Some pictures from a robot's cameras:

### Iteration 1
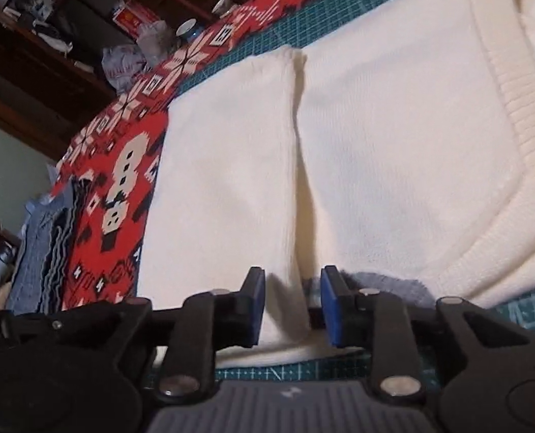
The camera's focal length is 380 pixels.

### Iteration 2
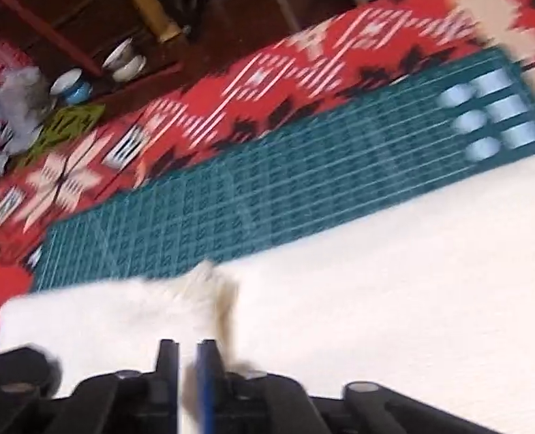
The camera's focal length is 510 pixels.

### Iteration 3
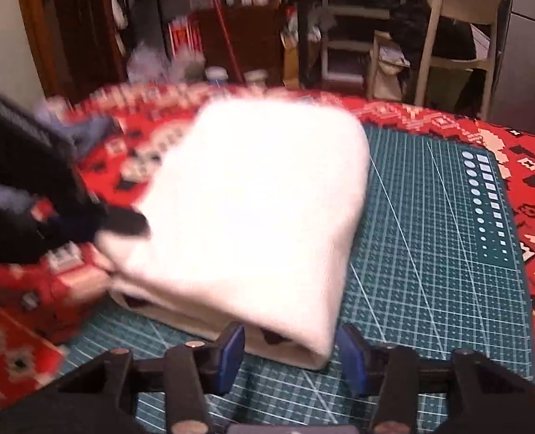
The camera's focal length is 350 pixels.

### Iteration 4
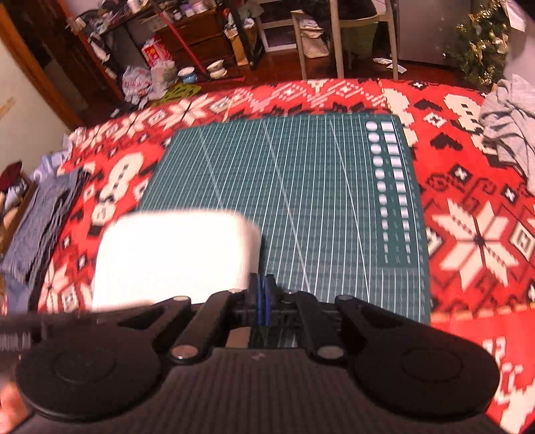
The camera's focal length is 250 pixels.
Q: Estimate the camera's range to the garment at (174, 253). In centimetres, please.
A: 16.3 centimetres
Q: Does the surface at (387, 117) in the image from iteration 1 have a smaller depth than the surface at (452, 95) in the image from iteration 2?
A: yep
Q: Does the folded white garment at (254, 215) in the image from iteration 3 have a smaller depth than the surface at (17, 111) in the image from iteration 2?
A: yep
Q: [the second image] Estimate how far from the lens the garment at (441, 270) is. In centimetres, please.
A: 16.9 centimetres
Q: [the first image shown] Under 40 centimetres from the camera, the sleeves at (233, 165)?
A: yep
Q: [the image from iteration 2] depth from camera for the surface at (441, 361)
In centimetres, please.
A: 15.0 centimetres
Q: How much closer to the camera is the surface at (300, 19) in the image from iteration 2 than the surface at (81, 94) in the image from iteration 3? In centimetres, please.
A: 75.0 centimetres
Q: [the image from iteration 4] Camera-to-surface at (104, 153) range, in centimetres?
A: 38.0 centimetres
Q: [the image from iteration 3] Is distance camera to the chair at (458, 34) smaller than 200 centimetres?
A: yep
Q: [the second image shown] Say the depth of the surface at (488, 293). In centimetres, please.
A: 15.5 centimetres
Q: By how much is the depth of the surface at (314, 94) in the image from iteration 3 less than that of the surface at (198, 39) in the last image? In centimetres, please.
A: 90.6 centimetres
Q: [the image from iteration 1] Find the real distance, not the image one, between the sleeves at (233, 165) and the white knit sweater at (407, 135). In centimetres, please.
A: 11.0 centimetres
